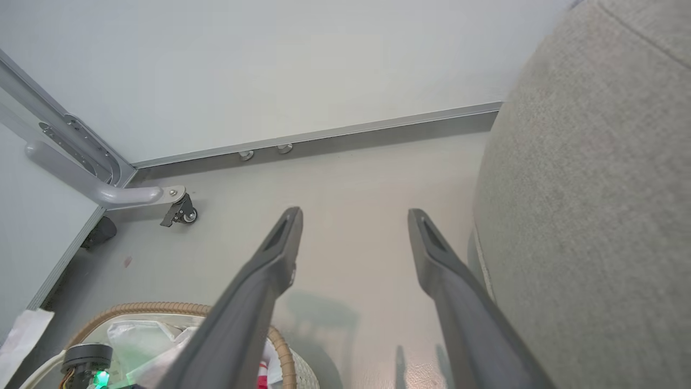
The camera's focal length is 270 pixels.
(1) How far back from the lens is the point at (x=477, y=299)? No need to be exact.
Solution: 3 in.
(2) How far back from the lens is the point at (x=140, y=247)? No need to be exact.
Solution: 23 in.
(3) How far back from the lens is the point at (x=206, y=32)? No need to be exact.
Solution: 16 in.
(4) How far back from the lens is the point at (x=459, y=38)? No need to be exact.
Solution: 16 in.
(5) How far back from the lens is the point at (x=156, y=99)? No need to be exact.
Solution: 20 in.
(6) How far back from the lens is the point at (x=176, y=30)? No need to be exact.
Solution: 16 in.
